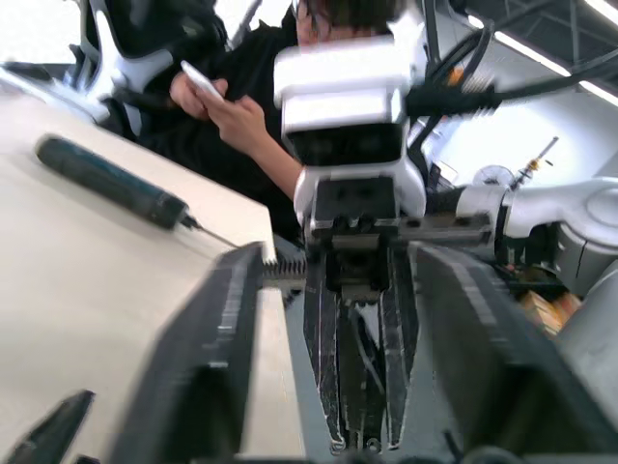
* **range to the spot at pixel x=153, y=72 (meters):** 0.973
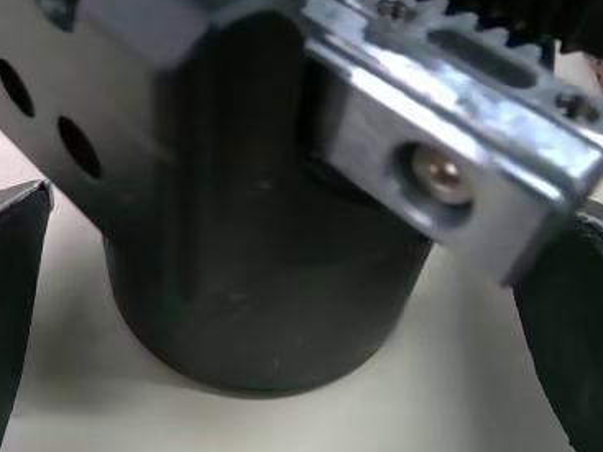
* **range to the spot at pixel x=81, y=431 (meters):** 0.084
